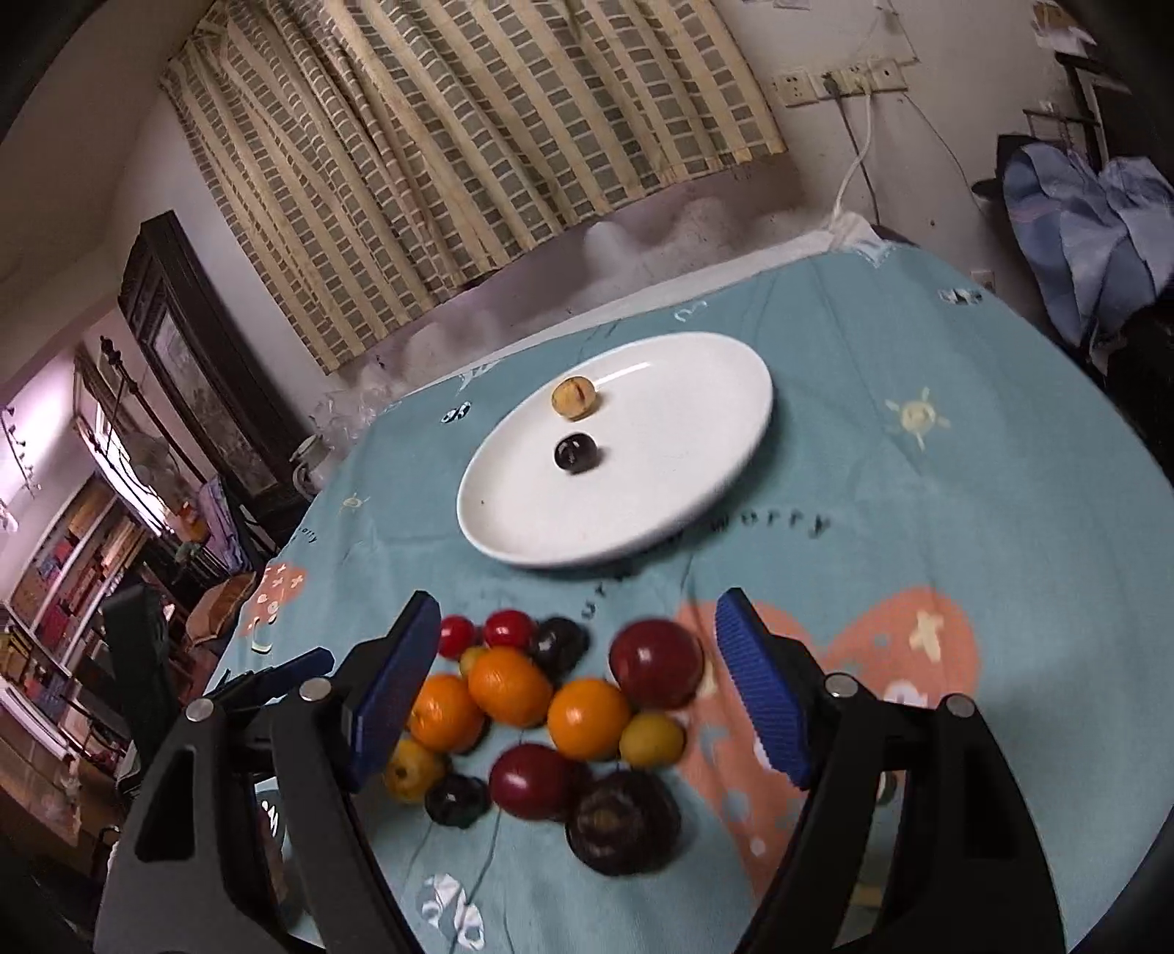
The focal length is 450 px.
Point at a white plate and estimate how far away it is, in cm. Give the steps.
Position in the image: (682, 415)
Endpoints: (464, 535), (768, 372)
Size in pixels = √((768 - 464)² + (535 - 372)²) = 345 px
True size ≈ 24.3 cm
Distance = focal length · true size / size in pixels = 450 · 24.3 / 345 = 31.7 cm
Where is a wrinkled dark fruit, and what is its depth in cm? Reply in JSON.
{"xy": [625, 820], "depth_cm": 13.7}
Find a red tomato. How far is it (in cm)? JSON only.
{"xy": [458, 634], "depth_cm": 26.4}
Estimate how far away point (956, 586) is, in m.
0.141
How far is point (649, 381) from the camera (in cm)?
39.3
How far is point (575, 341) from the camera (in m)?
0.582
